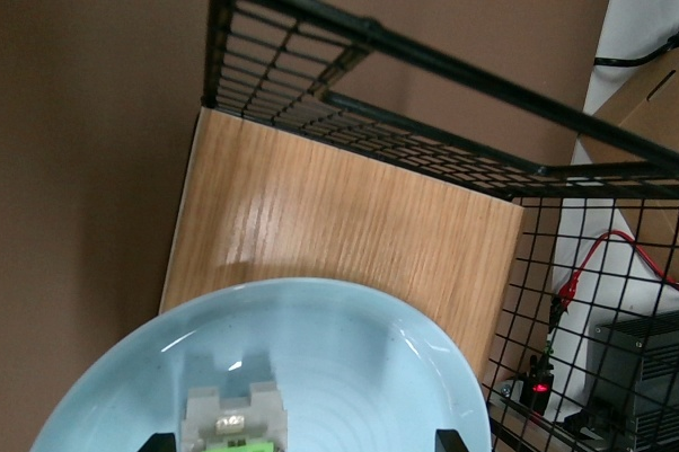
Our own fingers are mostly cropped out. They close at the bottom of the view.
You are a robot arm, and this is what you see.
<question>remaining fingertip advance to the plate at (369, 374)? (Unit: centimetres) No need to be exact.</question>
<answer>~3 cm.</answer>
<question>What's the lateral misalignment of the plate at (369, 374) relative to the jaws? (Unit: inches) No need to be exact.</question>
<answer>Right: 1 in.</answer>
